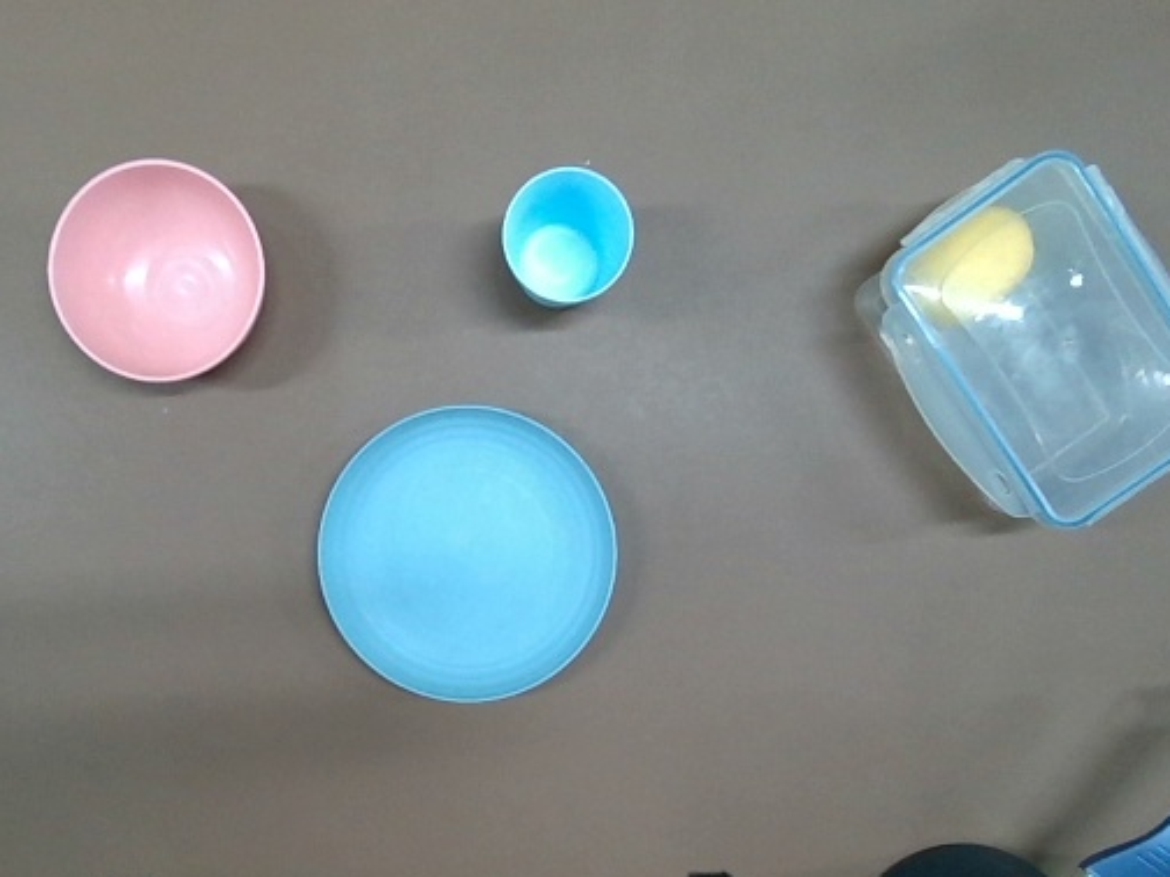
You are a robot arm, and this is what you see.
[request] Which of the two, the pink plate located at (156, 244) or the blue plate located at (465, 534), is longer in real life?
[reply] blue plate
[request] If the pink plate located at (156, 244) stays put, which way does the blue plate located at (465, 534) go to reach it, right or left?
[reply] left
[request] For the pink plate located at (156, 244) to reach the blue plate located at (465, 534), which vertical direction in the image does it need to move?
[reply] down
